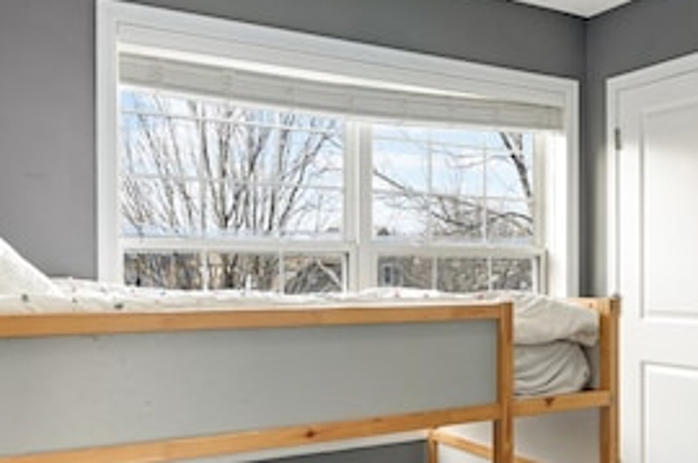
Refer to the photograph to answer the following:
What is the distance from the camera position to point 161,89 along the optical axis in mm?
2831

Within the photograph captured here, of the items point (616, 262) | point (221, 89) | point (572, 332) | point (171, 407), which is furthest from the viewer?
point (616, 262)

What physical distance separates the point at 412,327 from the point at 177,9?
1.51 meters

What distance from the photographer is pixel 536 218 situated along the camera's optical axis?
3.68 m

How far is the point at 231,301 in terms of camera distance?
70.2 inches

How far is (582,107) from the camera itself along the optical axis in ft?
12.0

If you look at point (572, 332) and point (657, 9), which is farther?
point (657, 9)

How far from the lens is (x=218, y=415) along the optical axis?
170 centimetres

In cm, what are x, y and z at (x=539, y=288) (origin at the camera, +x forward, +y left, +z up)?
(362, -88, -26)

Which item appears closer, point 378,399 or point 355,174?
point 378,399

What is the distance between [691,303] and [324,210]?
1499 mm

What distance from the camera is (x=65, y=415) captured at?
5.12 ft

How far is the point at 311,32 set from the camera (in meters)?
3.05

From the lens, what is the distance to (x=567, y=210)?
141 inches

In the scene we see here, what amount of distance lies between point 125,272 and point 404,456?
1248mm

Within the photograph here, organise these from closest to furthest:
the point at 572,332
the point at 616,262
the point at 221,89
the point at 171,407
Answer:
the point at 171,407 < the point at 572,332 < the point at 221,89 < the point at 616,262

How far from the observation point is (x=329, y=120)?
3.20 m

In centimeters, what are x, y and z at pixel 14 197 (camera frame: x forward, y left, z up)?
(259, 100, 10)

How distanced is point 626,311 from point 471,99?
1128 mm

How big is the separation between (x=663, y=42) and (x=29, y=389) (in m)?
2.79

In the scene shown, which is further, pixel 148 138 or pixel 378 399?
pixel 148 138

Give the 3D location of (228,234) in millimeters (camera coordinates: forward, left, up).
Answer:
(3012, 423, -14)

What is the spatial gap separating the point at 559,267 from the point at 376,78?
1.21 meters
